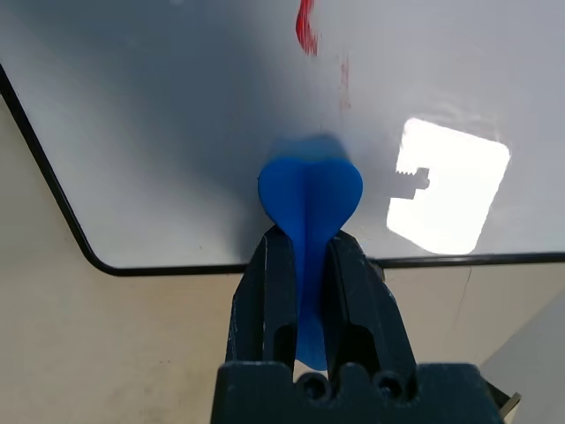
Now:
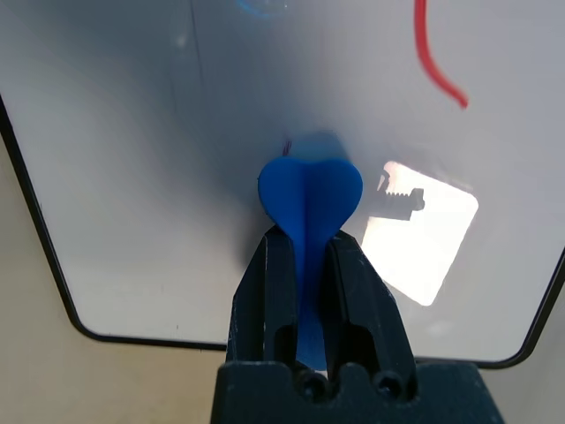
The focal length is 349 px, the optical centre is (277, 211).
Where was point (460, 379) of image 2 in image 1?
on the gripper
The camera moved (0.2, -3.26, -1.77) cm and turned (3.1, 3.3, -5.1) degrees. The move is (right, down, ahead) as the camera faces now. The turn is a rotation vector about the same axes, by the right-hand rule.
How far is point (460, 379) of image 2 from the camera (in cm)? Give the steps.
Same point in image 1: it moves with the camera, so can't triangulate
Depth by eye ≈ 6.2 cm
